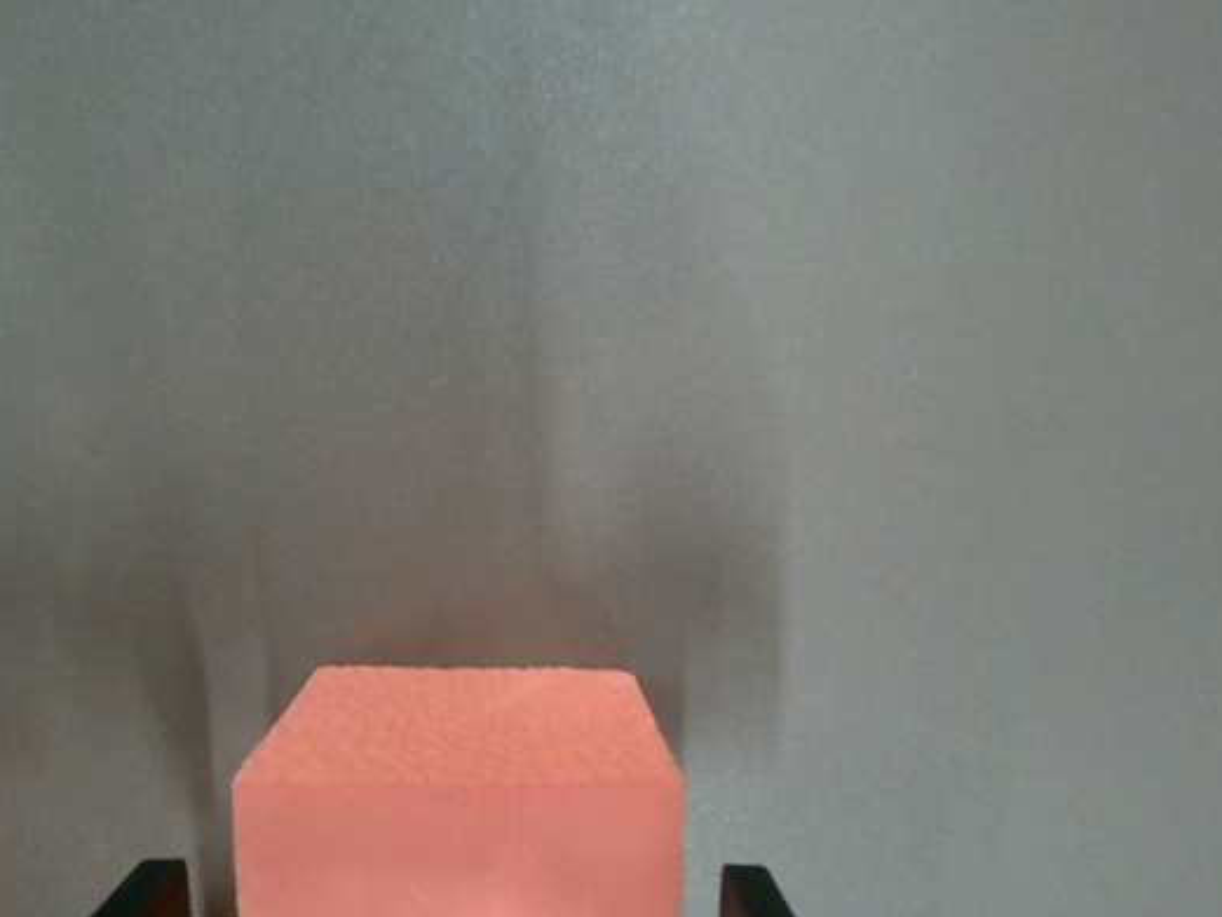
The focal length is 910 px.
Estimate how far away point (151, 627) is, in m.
0.173
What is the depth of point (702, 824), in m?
0.180
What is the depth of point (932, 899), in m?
0.183
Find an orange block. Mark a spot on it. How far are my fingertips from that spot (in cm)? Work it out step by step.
Where the fingertips would meet: pixel (454, 916), depth ≈ 16.4 cm
Orange block: pixel (460, 833), depth ≈ 11.3 cm
Ahead = object depth − fingertip depth = 11.3 − 16.4 = -5.1 cm
Right of the fingertips ≈ 0.4 cm
Down from the fingertips ≈ -3.0 cm
Distance = √(ahead² + right² + down²) = √((-5.1)² + 0.4² + (-3.0)²) = 5.9 cm
